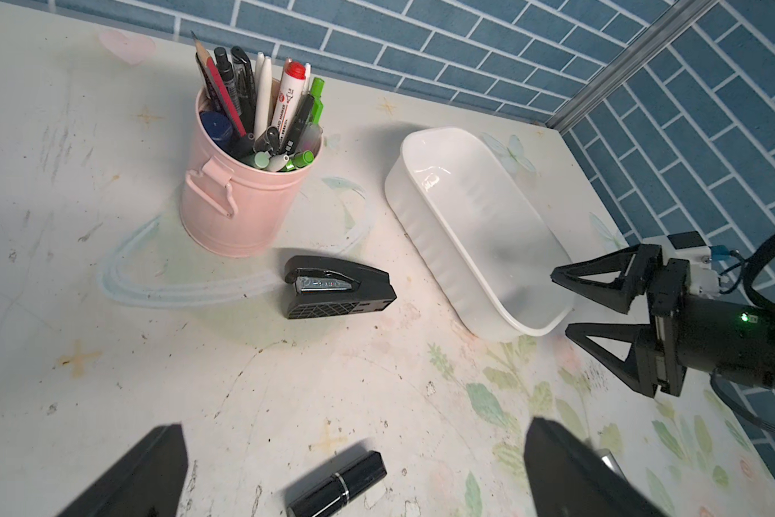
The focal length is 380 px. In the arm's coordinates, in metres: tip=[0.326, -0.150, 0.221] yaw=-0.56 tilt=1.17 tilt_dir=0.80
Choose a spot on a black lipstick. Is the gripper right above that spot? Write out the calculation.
Black lipstick: pixel (335, 488)
Where the gripper would land: (206, 485)
Error right in the image ≈ 0.086 m
Error up in the image ≈ 0.000 m
Image right, in the arm's axes = (cos(yaw), sin(yaw)) = (cos(-0.56), sin(-0.56)) = (0.847, -0.531)
Image up, in the arm's axes = (-sin(yaw), cos(yaw)) = (0.531, 0.847)
Move = error right × image right + error up × image up = 0.086 × (0.847, -0.531) + 0.000 × (0.531, 0.847) = (0.073, -0.046) m
Goal = tip + move = (0.326, -0.150) + (0.073, -0.046) = (0.399, -0.196) m
Length of the move = √(0.073² + (-0.046)²) = 0.086 m
Lined up (within 0.02 m)? 0.086 ≥ 0.02, so no
